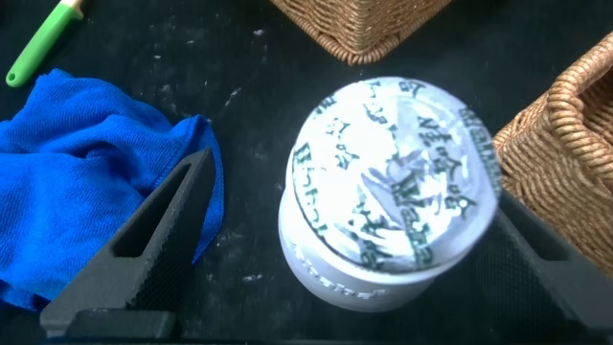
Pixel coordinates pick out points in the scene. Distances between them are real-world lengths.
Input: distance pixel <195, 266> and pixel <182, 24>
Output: That's roughly 187 mm.
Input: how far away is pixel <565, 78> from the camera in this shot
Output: About 126 mm from the camera.
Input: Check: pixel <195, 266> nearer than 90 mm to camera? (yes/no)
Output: No.
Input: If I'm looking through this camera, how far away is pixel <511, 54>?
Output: It's 206 mm away.
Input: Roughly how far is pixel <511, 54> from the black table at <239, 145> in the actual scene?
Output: It's about 192 mm.
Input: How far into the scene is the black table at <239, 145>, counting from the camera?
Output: Around 208 mm.
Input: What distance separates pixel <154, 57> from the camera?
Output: Pixel <154, 57> sits about 239 mm away.
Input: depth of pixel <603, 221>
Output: That's 133 mm.
